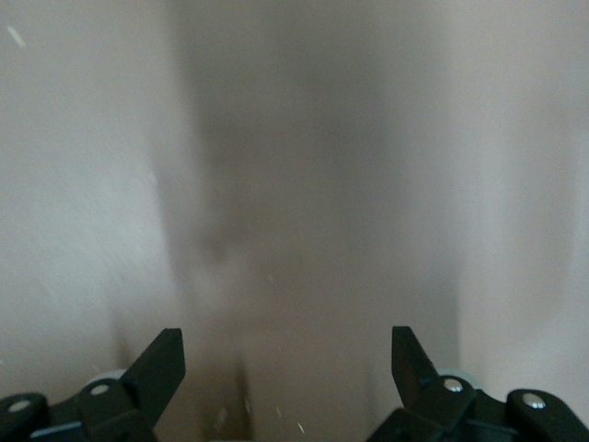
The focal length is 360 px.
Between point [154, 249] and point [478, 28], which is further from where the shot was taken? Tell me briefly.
Comparing point [154, 249] and point [478, 28], the more distant object is point [478, 28].

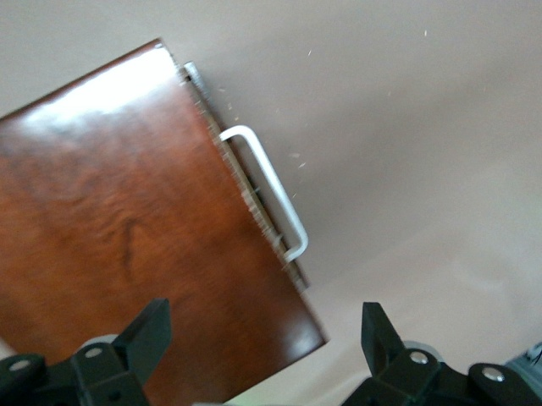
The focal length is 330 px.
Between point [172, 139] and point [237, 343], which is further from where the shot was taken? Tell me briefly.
Comparing point [172, 139] and point [237, 343], the more distant object is point [237, 343].

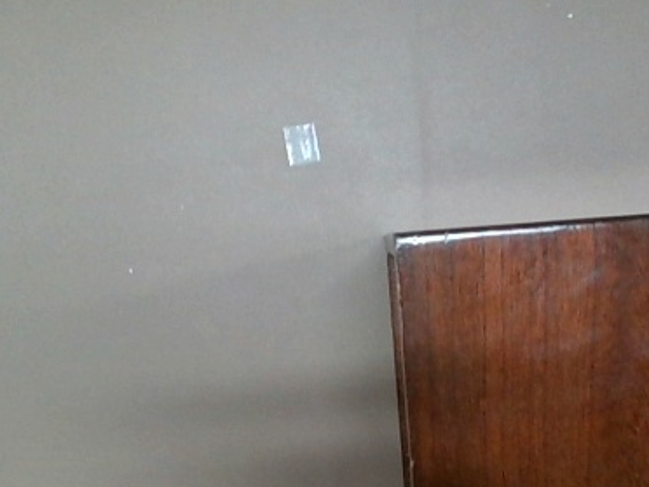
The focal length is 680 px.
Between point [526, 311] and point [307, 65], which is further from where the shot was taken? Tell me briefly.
Comparing point [526, 311] and point [307, 65], the more distant object is point [307, 65].

